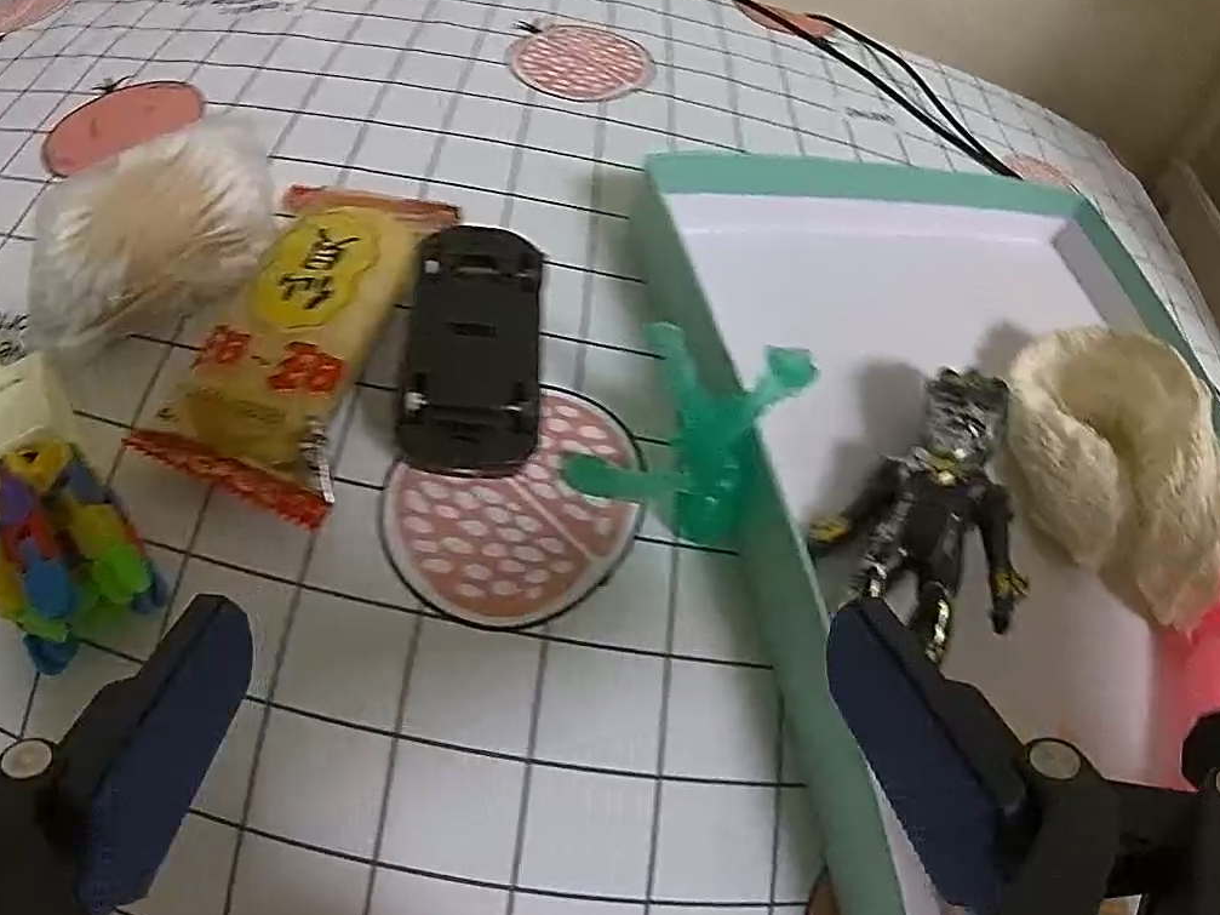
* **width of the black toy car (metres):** 0.033
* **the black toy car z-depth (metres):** 0.170
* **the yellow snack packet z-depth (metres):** 0.164
